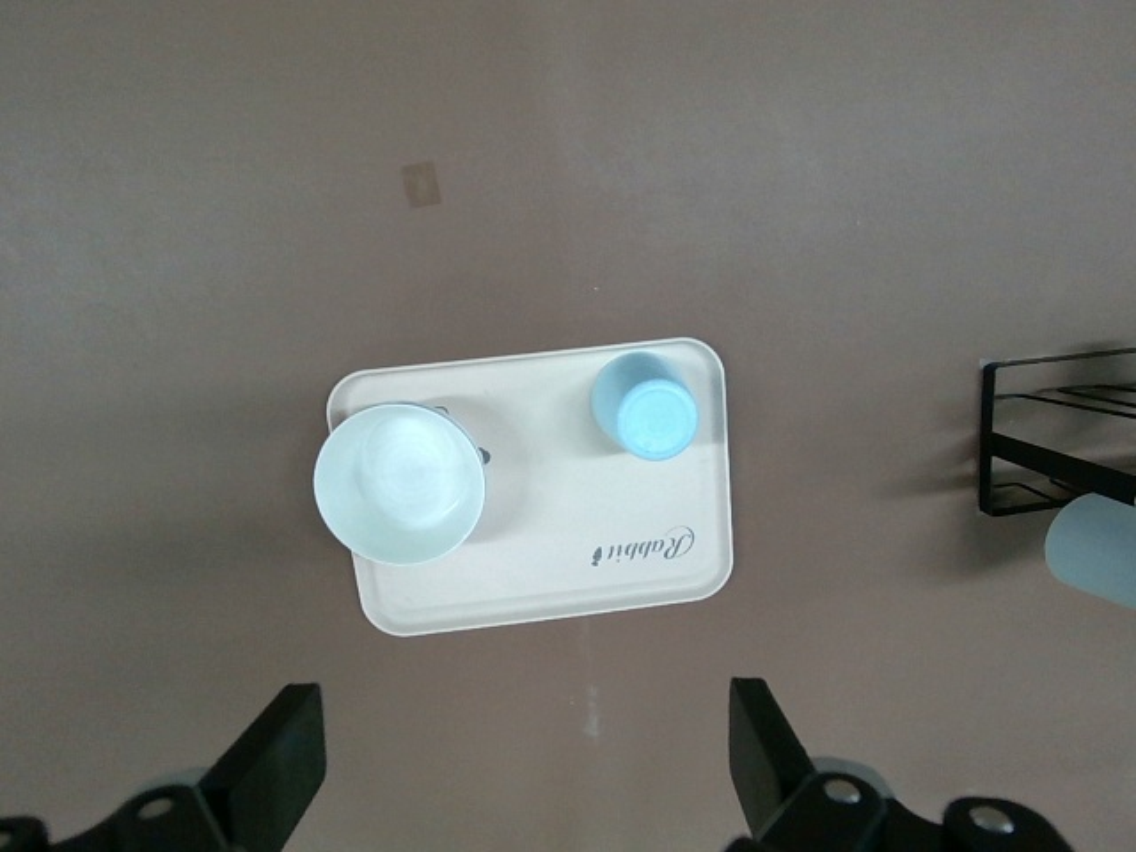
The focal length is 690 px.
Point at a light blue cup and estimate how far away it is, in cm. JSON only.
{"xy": [645, 407], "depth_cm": 46.1}
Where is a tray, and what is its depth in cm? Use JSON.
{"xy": [590, 528], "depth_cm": 56.2}
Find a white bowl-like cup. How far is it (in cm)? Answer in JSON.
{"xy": [400, 474], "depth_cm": 52.2}
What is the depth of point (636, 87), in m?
0.494
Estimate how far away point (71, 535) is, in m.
0.530
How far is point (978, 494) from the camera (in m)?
0.585
